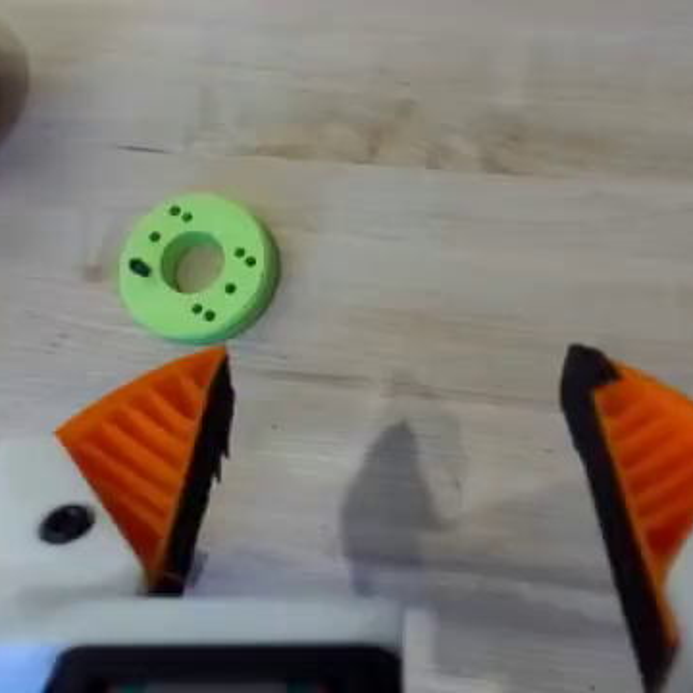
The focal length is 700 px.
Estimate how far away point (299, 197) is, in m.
0.423
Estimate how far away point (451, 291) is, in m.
0.399
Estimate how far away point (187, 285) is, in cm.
41.3
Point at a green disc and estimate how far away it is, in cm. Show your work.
Position in the image: (197, 220)
Edge pixels: (129, 235), (265, 303)
Apparent size = √((265 - 129)² + (303 - 235)²) = 152 px
True size ≈ 9.0 cm
Distance = focal length × true size / apparent size = 700 × 9.0 / 152 = 41.4 cm
